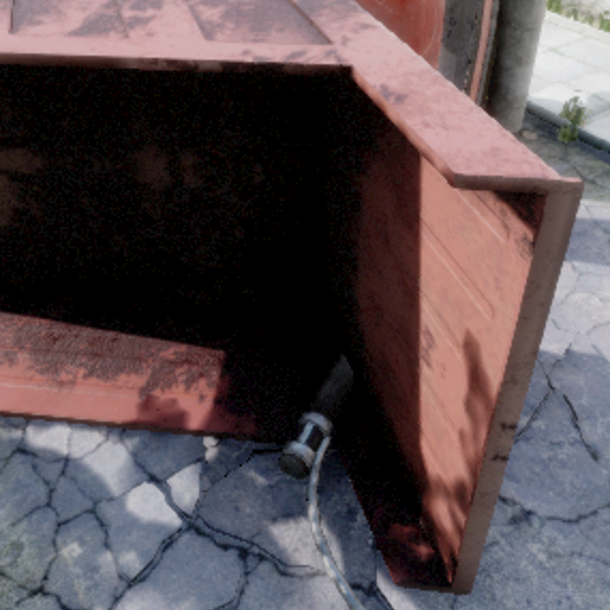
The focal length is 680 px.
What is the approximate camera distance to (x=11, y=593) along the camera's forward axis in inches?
183

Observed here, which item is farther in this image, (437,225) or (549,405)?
(549,405)

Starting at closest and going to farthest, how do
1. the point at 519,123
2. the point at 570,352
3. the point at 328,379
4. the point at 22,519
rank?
the point at 22,519 → the point at 328,379 → the point at 570,352 → the point at 519,123

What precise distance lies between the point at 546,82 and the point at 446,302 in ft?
25.9

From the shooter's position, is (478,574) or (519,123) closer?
(478,574)

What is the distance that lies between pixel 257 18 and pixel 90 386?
335 centimetres

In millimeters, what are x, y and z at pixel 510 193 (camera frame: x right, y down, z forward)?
(834, -465, 2764)

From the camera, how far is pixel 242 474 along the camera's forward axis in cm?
516

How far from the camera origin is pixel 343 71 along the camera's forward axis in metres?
3.26

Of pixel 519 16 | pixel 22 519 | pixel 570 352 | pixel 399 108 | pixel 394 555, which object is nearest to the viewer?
pixel 399 108

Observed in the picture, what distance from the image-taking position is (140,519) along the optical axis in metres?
4.99

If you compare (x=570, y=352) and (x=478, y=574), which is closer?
(x=478, y=574)

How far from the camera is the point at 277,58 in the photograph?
130 inches

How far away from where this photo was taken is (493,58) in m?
8.24

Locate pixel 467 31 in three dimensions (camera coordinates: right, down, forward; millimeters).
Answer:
(1731, -2927, 6984)

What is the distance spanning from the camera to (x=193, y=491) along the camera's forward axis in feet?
16.9

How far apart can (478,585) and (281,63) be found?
3.49 metres

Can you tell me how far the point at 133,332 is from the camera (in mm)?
6155

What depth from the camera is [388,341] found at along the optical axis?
462 cm

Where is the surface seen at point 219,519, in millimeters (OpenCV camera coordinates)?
(-588, 1423, 4909)

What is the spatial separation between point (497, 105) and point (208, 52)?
247 inches

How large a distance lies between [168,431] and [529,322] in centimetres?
332

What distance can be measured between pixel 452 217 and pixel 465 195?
7.6 inches
